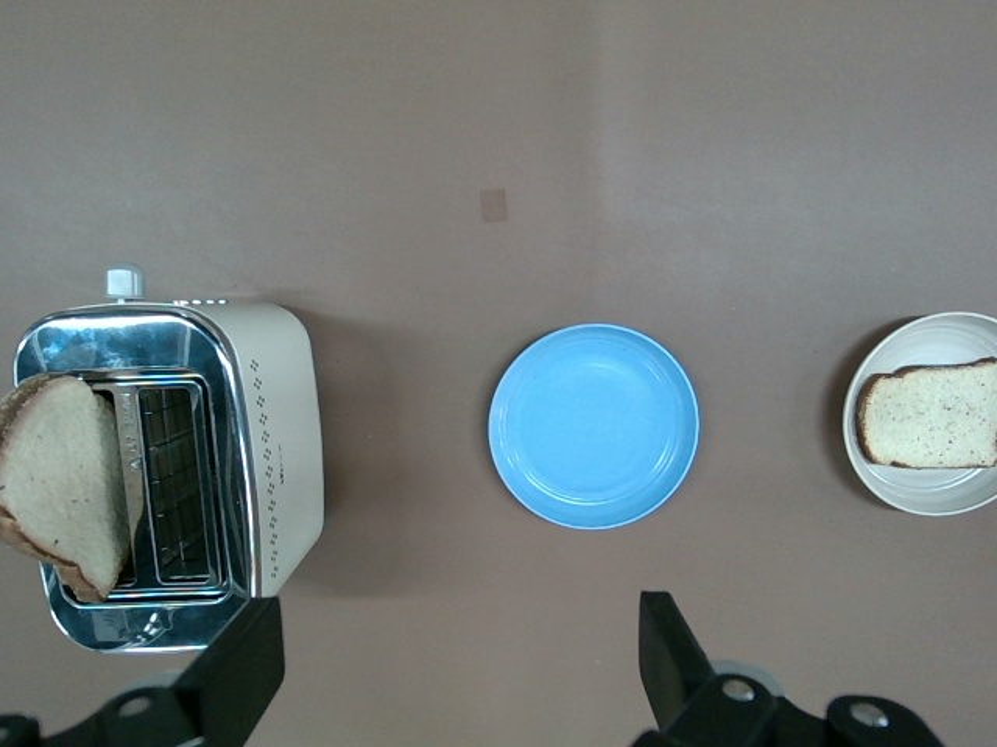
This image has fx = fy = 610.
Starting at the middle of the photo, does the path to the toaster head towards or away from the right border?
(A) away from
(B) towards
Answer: (A)
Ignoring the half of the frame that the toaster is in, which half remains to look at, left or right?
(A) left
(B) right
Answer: (B)
